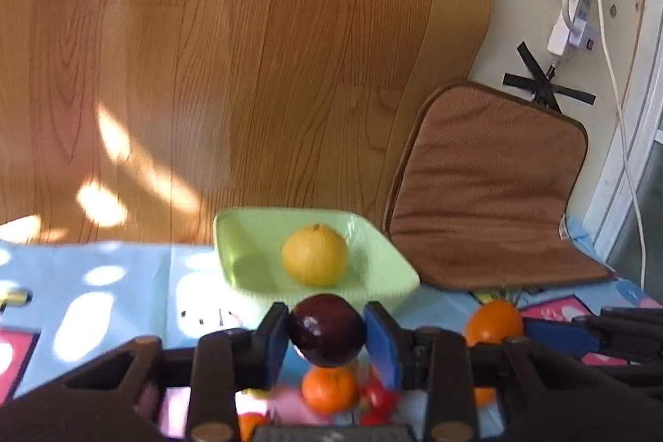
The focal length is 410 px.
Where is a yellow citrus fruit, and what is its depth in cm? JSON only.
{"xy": [314, 255], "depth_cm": 38.9}
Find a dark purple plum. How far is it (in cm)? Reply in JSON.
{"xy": [326, 330], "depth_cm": 13.7}
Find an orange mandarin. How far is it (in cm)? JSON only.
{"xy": [329, 388], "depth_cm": 26.1}
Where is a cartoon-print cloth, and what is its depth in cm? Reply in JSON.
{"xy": [93, 279], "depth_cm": 34.7}
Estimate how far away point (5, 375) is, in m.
0.214
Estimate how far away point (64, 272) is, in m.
0.346
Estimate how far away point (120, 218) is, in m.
0.445
